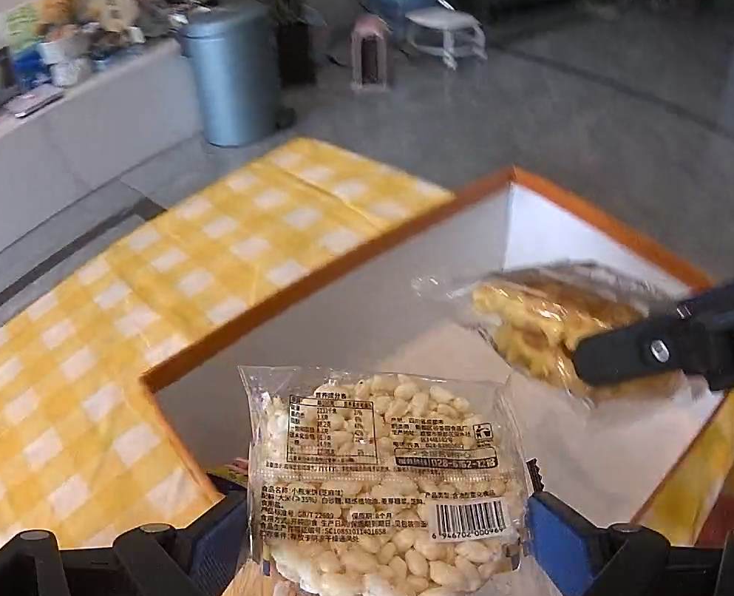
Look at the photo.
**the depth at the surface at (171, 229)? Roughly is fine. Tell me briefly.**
About 0.5 m from the camera.

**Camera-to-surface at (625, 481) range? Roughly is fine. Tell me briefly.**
It's about 0.3 m away.

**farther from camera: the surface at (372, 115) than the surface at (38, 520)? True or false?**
True

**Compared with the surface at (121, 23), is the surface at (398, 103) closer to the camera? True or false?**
False

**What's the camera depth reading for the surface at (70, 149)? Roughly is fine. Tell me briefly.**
Around 1.3 m.

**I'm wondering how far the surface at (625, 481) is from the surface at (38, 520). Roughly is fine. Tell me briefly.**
It's about 0.4 m.

